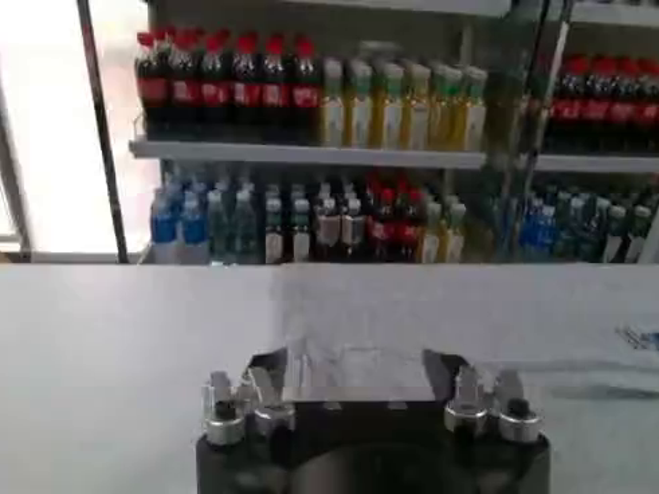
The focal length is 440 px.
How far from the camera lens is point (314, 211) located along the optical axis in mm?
1217

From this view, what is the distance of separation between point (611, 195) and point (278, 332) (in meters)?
1.400

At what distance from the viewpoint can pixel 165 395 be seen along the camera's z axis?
0.828ft

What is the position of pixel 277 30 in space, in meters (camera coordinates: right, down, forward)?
(-0.151, -0.624, 1.280)

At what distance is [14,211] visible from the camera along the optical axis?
1.707 meters

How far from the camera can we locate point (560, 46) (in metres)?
0.925

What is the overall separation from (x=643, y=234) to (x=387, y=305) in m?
1.273

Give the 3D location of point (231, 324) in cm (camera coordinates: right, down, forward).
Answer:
(-7.0, 5.5, 31.7)

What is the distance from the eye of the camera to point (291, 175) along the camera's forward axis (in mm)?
1339

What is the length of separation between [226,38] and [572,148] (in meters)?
0.944

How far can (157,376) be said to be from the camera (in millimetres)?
265

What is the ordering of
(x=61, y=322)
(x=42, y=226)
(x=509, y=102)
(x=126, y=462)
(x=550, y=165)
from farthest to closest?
(x=42, y=226) → (x=550, y=165) → (x=509, y=102) → (x=61, y=322) → (x=126, y=462)

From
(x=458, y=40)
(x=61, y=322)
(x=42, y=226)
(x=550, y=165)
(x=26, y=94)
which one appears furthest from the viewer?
(x=42, y=226)

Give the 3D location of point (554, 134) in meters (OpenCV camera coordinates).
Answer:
(0.605, -0.300, 1.183)

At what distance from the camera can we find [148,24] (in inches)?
50.70

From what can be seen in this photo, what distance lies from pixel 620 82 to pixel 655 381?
1.132m

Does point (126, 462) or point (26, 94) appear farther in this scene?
point (26, 94)

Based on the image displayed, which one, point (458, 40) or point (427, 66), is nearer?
point (427, 66)

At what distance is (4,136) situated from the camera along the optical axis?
5.277 feet

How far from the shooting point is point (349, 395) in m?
0.260

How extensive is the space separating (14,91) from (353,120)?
1.302 metres

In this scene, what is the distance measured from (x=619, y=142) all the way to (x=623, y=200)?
0.206 m
